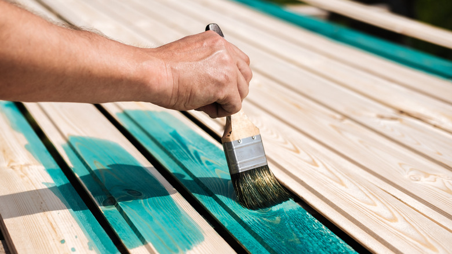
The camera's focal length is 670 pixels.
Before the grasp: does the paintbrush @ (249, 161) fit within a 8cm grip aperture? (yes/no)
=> yes
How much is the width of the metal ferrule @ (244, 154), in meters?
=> 0.040
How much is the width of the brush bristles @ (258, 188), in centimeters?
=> 4.9
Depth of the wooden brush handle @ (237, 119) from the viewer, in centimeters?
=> 71.4
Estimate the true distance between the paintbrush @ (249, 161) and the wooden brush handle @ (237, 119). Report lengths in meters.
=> 0.047
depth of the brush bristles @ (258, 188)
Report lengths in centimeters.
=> 70.7
